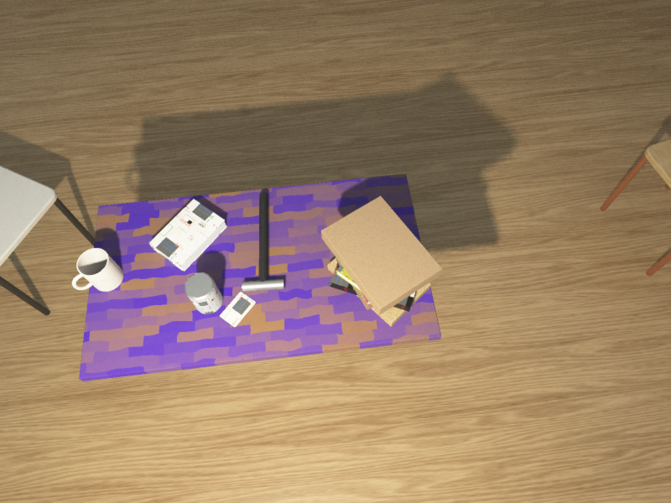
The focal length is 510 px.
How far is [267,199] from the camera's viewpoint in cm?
150.1

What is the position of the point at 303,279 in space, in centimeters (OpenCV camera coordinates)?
(-8.8, 7.7, 140.2)

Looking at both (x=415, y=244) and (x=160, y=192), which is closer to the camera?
(x=415, y=244)

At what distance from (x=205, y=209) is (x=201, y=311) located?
306 mm

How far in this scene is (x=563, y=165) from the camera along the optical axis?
270.1cm

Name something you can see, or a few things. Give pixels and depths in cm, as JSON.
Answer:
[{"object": "box", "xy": [381, 254], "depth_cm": 123.6}, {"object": "can", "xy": [203, 292], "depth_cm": 127.0}, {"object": "mug", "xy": [93, 266], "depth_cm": 139.6}, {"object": "hammer", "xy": [263, 254], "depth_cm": 141.1}]

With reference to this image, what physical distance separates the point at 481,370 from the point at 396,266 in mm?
1205

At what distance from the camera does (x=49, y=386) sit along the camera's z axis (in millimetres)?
2215

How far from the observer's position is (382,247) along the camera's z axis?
124.4 cm

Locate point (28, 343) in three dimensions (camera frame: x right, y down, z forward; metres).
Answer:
(-1.378, 0.412, 2.306)

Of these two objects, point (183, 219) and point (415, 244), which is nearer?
point (415, 244)

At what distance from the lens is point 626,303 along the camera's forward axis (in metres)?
2.345

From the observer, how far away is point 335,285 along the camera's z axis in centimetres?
134.1

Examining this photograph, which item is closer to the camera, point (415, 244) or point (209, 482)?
point (415, 244)

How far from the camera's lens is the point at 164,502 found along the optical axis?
2.001 metres

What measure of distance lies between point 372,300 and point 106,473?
60.24 inches

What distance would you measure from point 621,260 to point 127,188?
8.150ft

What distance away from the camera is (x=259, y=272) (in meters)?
1.390
